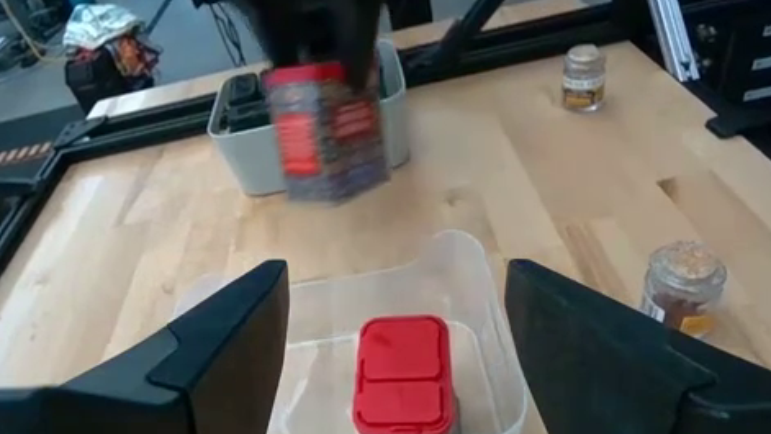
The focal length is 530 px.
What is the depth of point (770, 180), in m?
0.416
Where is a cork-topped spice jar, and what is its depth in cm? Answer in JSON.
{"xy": [688, 269], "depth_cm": 30.7}
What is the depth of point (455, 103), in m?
0.606
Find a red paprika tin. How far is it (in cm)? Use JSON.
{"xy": [403, 413], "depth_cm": 24.6}
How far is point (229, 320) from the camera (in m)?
0.078
